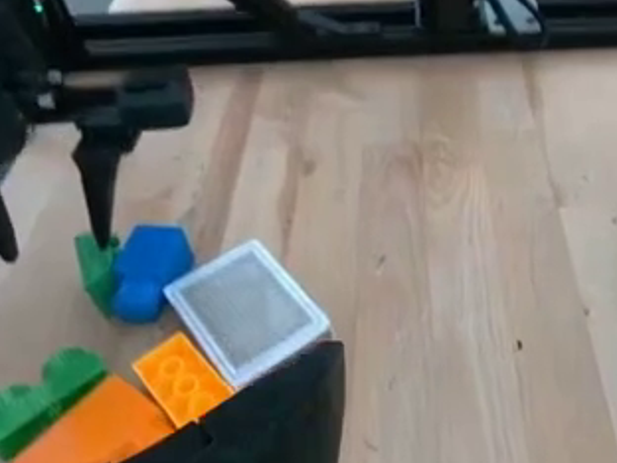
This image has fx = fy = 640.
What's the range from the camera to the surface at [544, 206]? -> Close to 43.1 cm.
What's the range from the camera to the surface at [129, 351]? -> Close to 40.3 cm.
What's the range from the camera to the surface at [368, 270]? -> Close to 41.6 cm.
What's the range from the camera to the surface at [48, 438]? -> Close to 33.4 cm.
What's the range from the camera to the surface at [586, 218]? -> Close to 41.7 cm.
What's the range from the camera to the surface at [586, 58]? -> Close to 55.2 cm.
